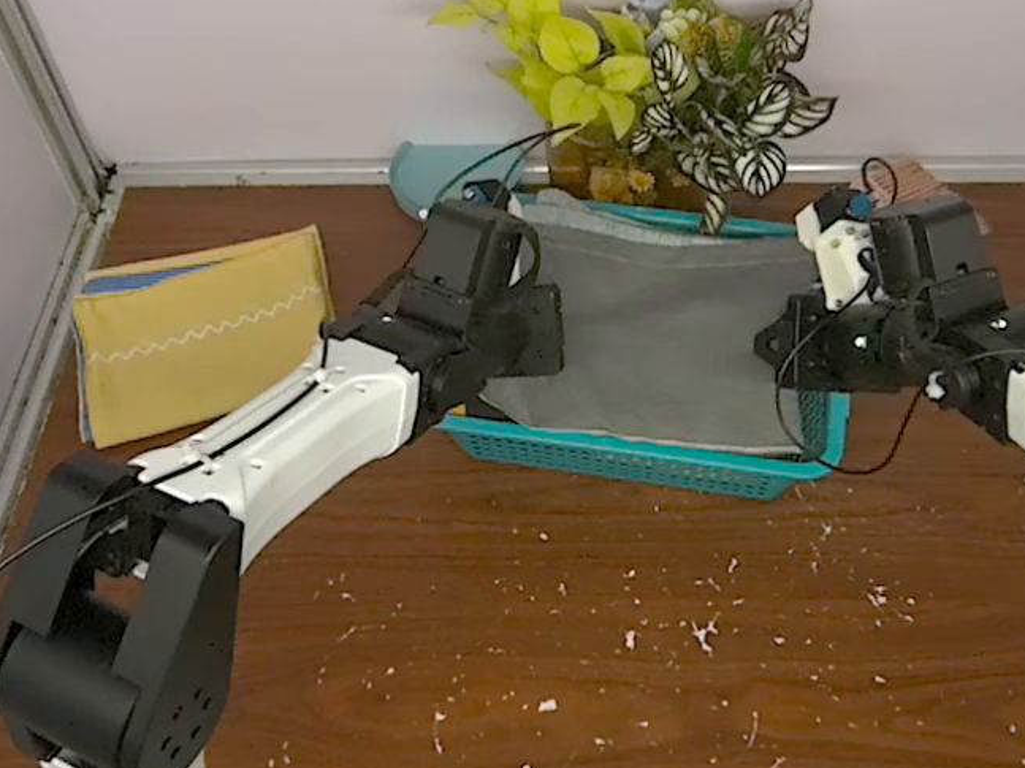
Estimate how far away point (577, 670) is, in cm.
89.3
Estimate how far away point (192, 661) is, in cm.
47.9
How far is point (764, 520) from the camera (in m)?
0.969
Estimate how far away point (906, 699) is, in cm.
87.9
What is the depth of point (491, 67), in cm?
104.9
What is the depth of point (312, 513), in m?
0.598
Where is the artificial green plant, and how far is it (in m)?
(672, 95), 0.942 m
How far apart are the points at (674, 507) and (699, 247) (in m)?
0.223
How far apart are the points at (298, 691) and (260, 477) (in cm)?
42.7
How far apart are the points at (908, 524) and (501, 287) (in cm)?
43.4
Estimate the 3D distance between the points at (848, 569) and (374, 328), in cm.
47.9
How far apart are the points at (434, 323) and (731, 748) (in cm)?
40.2
